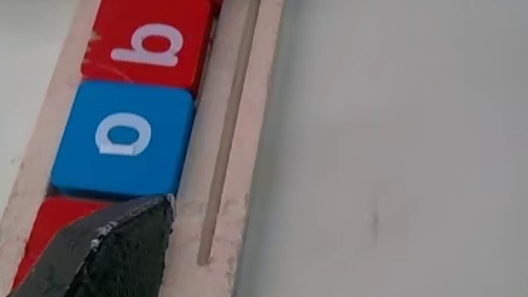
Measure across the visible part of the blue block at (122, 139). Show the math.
True size ~ 3.1 cm
Endpoints: (64, 133), (185, 147)
Size in the image = sqrt((185 - 64)**2 + (147 - 133)**2) = 122 px
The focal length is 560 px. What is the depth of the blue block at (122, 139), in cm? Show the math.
Distance = focal length * true size / size in the image = 560 * 3.1 / 122 = 14.2 cm
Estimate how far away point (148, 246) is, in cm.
8.9
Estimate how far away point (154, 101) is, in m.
0.148
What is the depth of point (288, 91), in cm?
16.2
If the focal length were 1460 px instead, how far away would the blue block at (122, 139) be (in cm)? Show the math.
Distance = focal length * true size / size in the image = 1460 * 3.1 / 122 = 37.1 cm
